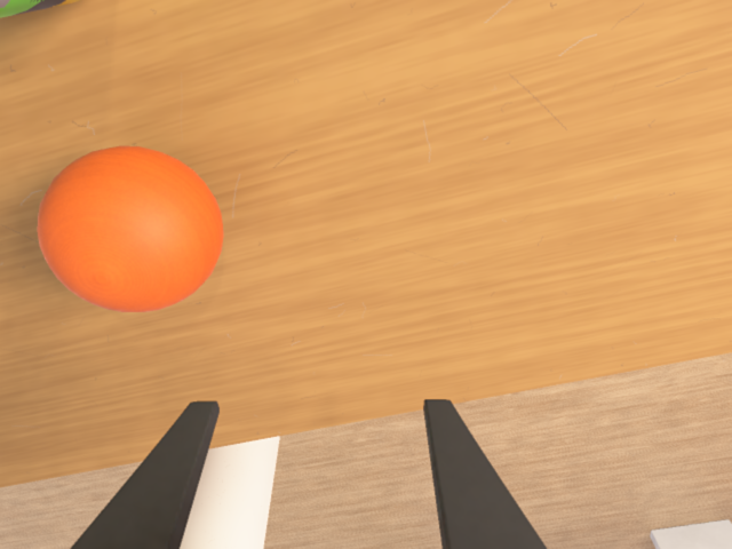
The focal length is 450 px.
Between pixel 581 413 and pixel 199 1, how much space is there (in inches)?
55.82

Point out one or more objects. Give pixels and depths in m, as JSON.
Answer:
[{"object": "ball", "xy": [129, 229], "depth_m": 0.134}]

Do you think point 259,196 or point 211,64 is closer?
point 211,64

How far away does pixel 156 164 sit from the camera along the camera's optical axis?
0.474 feet

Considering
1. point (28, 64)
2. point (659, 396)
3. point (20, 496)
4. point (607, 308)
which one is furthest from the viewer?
point (20, 496)

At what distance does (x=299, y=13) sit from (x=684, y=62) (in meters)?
0.135

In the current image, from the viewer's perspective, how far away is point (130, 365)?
0.241 metres

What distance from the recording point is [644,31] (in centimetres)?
15.3

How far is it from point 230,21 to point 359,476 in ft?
4.931

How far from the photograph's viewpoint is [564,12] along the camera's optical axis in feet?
0.489

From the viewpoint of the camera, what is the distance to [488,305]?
22.3cm

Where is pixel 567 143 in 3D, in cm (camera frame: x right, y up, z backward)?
(7.8, 5.1, -17.5)

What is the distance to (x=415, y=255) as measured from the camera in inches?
8.04

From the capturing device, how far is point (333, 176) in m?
0.181

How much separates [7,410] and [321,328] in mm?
193

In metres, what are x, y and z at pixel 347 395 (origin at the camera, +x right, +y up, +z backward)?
(-0.011, -0.069, -0.259)

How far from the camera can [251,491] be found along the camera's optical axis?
46.2 centimetres

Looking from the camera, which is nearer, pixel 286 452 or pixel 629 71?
pixel 629 71
